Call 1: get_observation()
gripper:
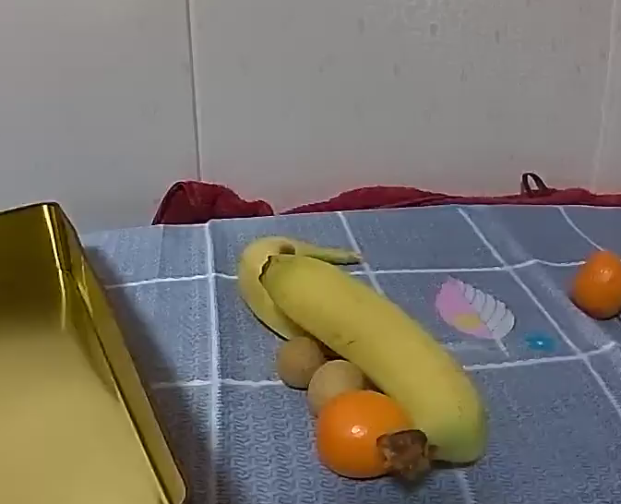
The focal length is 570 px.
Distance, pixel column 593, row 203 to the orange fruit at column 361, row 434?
Close to 0.428 m.
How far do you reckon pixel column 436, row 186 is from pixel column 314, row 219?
Roughly 0.134 m in a straight line.
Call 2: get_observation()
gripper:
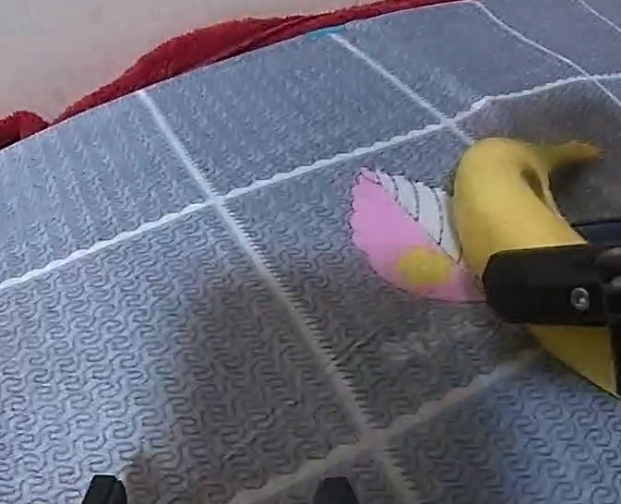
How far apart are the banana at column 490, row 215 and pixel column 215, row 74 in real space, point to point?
I get 0.160 m.
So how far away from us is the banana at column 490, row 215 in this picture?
Its depth is about 0.156 m.
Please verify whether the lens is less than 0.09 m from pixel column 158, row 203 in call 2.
No.
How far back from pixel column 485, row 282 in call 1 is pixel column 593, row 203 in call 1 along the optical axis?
Approximately 0.146 m.
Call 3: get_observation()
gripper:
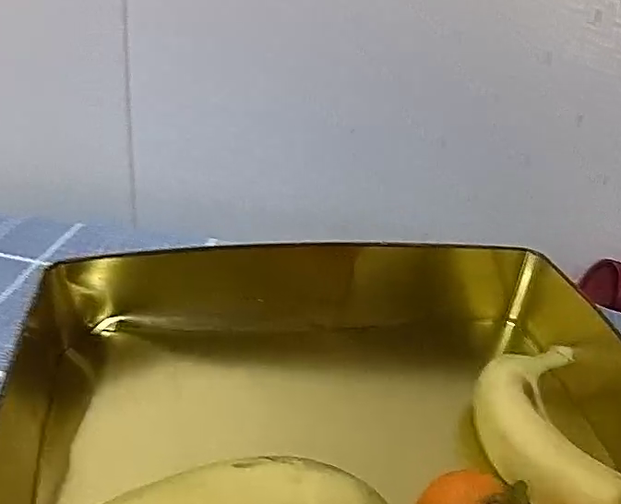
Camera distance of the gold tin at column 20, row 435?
It's about 0.186 m away.
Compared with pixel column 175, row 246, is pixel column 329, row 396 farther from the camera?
No.
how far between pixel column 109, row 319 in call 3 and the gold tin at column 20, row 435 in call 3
They're about 0.103 m apart.
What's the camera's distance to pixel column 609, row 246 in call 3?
Maybe 0.392 m.
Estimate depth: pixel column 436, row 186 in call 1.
It's roughly 0.505 m from the lens.
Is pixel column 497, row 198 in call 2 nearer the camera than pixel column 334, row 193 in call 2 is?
Yes.
